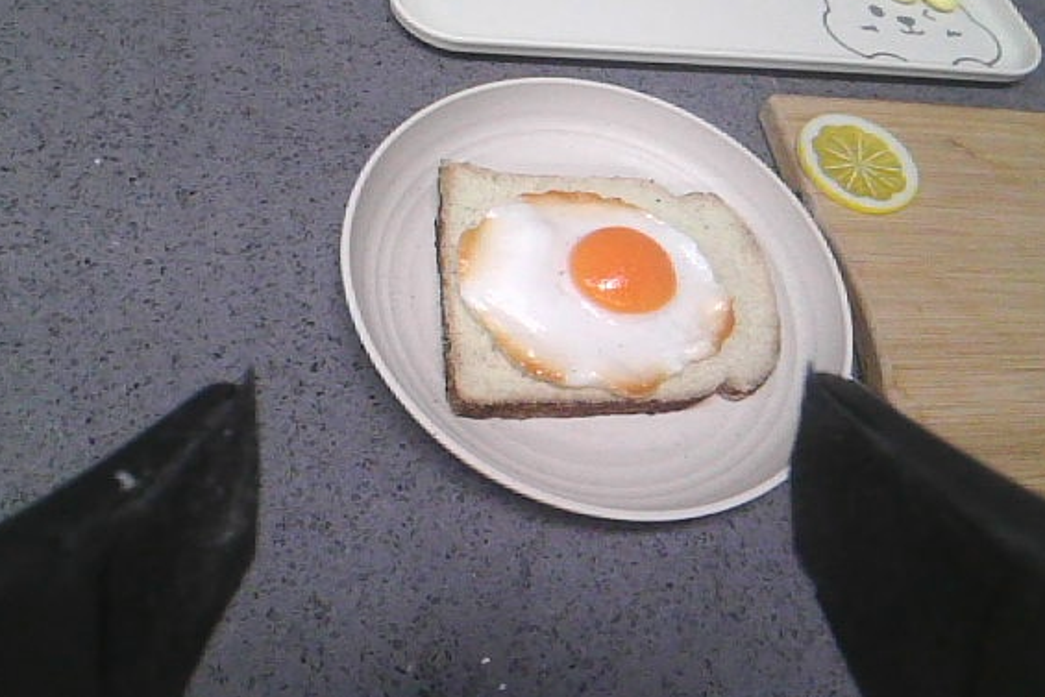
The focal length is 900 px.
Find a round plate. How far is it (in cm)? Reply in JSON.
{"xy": [703, 459], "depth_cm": 32.8}
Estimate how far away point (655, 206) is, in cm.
37.5
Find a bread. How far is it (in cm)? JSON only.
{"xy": [487, 385], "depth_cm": 31.1}
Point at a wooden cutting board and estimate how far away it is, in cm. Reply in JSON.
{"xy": [979, 285], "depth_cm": 39.8}
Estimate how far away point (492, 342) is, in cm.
32.2
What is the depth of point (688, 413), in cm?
34.0
